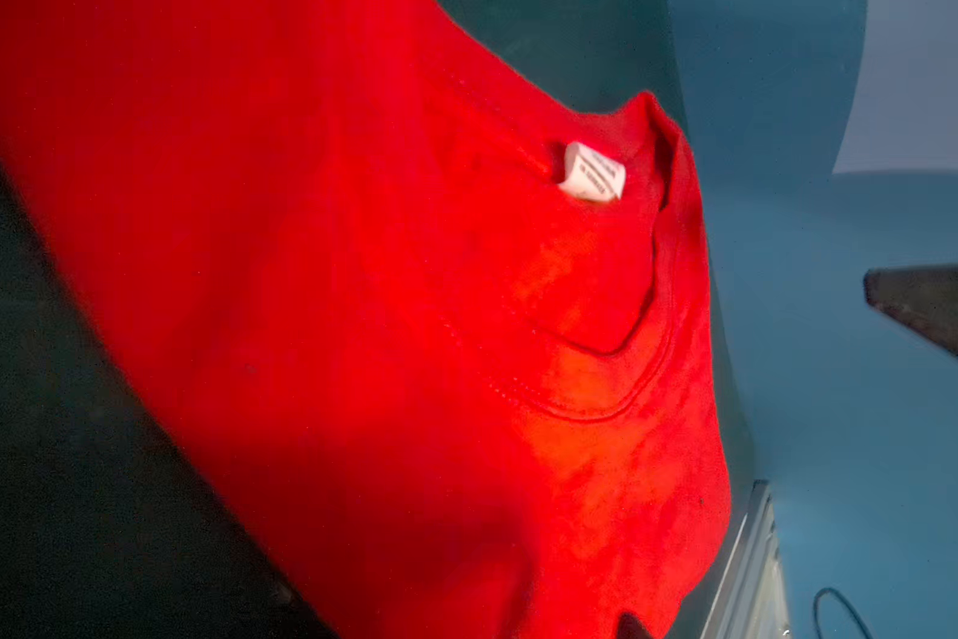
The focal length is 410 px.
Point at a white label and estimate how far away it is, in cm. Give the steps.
Location: (596, 175)
Edge pixels: (588, 199), (598, 153)
Size in the image = sqrt((598 - 588)^2 + (199 - 153)^2) = 47 px
Physical size: about 1.7 cm
Distance from the camera = focal length * physical size / size in the image = 410 * 1.7 / 47 = 14.8 cm
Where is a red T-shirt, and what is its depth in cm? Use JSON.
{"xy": [410, 341], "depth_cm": 9.0}
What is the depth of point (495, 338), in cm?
11.2
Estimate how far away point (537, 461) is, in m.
0.119
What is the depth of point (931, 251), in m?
0.255
